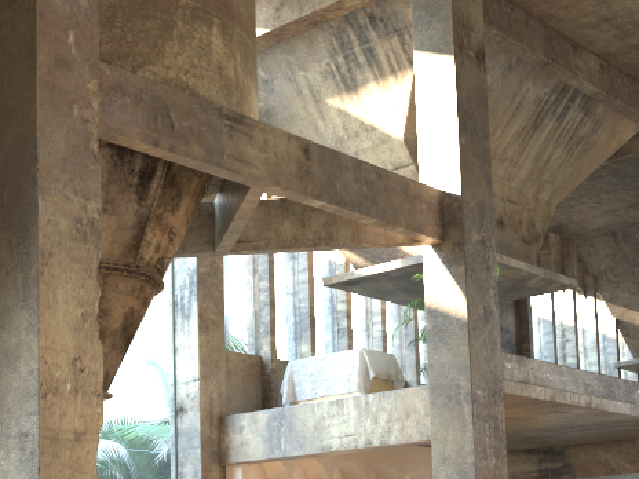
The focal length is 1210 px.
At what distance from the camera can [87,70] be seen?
9.87 metres

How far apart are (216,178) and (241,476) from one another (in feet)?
16.3

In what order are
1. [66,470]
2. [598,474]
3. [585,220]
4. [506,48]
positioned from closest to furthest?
[66,470]
[506,48]
[598,474]
[585,220]

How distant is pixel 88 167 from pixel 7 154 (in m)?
0.64

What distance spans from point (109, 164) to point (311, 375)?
244 inches

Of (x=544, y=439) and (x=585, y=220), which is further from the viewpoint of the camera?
(x=585, y=220)

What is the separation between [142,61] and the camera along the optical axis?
12.0m

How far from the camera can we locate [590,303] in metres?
27.4

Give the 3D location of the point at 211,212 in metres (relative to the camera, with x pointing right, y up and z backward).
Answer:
(-1.35, 0.33, -15.30)

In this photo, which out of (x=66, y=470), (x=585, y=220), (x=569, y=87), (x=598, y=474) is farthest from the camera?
(x=585, y=220)

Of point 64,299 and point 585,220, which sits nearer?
point 64,299

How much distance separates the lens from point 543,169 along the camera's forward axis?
20402 millimetres

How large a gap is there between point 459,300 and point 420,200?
130cm

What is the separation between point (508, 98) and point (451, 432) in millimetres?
6308

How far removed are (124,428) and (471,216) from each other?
140ft

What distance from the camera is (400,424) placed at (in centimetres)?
1551

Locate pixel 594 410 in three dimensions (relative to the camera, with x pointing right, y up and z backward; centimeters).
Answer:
(383, -239, -1699)

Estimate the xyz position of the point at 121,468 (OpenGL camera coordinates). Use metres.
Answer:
(-9.57, -11.04, -57.45)

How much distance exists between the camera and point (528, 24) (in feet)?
58.0

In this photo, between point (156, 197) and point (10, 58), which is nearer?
point (10, 58)

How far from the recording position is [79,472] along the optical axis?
890 centimetres

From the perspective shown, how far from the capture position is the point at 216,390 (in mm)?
17690

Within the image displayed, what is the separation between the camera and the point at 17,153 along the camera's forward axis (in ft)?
31.0
